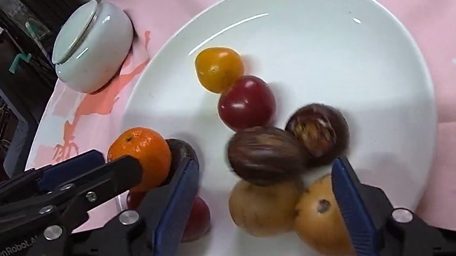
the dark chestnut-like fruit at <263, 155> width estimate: 4.3 centimeters
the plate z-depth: 21.4 centimeters
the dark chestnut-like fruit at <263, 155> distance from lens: 14.1 centimeters
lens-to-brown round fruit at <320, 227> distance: 12.2 centimeters
